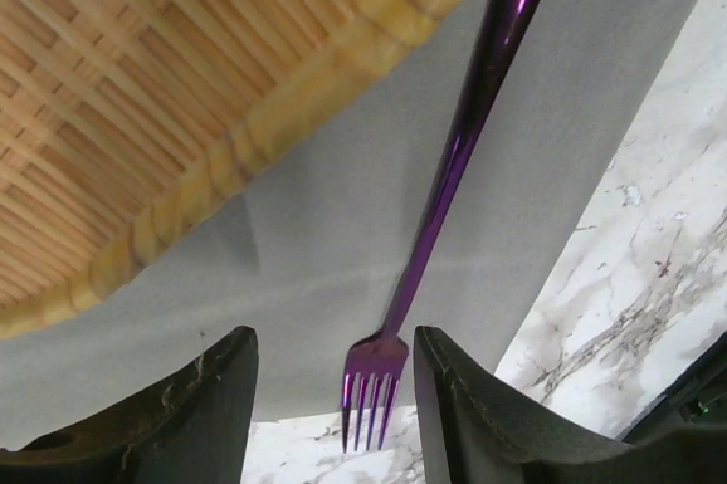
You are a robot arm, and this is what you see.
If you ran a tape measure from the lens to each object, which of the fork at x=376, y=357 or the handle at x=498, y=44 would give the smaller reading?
the handle
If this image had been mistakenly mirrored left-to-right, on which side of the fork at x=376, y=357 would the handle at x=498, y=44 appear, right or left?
left
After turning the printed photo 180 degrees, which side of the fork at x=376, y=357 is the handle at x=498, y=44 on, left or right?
left
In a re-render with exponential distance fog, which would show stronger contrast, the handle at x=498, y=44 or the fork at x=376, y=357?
the handle
